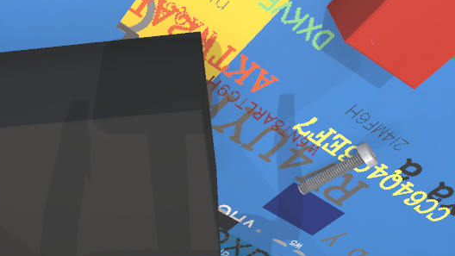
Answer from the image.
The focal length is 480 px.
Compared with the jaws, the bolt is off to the right.
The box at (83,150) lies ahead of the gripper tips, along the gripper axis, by 3.9 in.
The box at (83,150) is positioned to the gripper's left.
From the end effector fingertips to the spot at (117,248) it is 7.6 in.
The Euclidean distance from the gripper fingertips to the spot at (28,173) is 6.6 in.
